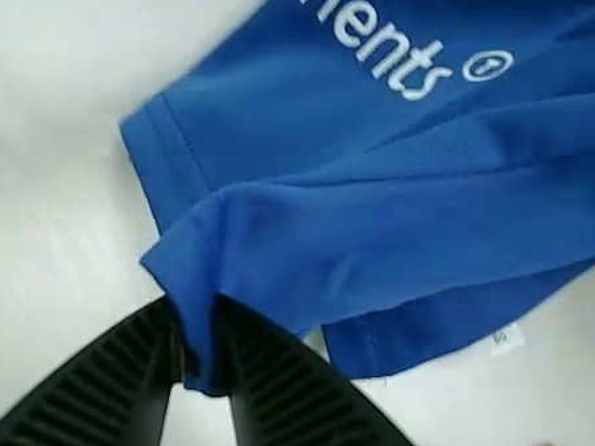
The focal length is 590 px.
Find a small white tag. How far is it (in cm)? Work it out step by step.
Location: (507, 338)
Opposite edges: (491, 347), (521, 332)
Size in pixels = √((521 - 491)² + (347 - 332)²) = 34 px
Actual size ≈ 1.3 cm
Distance = focal length × actual size / size in pixels = 590 × 1.3 / 34 = 22.6 cm
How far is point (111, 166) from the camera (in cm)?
23.0
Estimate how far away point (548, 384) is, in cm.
24.9
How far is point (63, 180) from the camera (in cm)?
23.3
